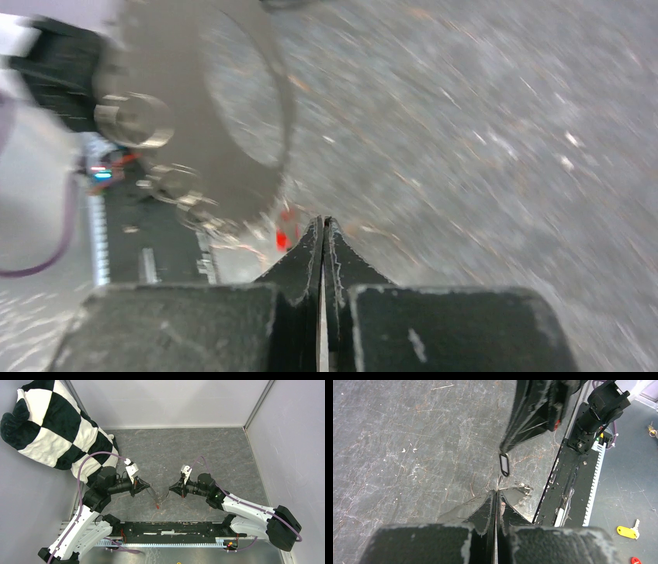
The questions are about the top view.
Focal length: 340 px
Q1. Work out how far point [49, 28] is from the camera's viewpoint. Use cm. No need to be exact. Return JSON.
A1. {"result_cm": 31}

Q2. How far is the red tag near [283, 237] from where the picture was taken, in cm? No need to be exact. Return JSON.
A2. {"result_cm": 33}

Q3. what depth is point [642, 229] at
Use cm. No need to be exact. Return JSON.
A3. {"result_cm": 25}

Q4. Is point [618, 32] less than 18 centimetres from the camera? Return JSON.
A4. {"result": false}

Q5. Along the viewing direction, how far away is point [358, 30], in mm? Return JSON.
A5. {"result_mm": 421}

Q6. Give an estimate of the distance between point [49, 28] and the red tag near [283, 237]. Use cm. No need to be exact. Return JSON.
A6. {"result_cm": 29}

